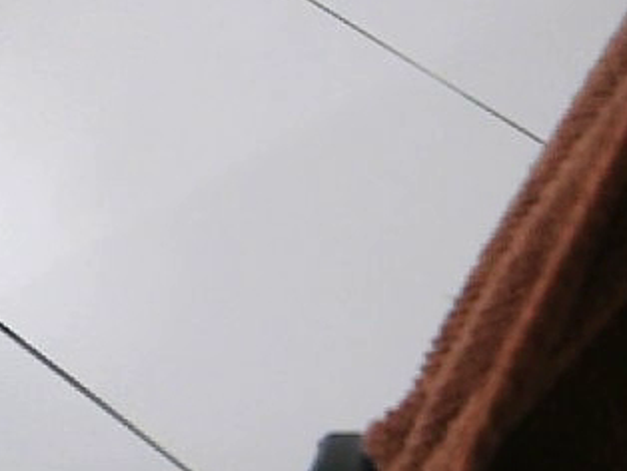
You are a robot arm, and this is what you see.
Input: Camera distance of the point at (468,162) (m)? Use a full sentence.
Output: The estimated depth of the point at (468,162) from the camera is 0.749m.
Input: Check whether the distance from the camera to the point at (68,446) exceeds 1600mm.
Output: No
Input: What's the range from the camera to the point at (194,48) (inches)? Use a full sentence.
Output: Relative to the camera, the point at (194,48) sits at a depth of 32.7in.
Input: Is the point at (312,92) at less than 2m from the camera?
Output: Yes
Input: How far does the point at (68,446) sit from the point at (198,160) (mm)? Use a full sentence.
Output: The straight-line distance between the point at (198,160) and the point at (68,446) is 238mm.
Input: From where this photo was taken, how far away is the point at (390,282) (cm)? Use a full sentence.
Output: From the lens, the point at (390,282) is about 73.0cm away.
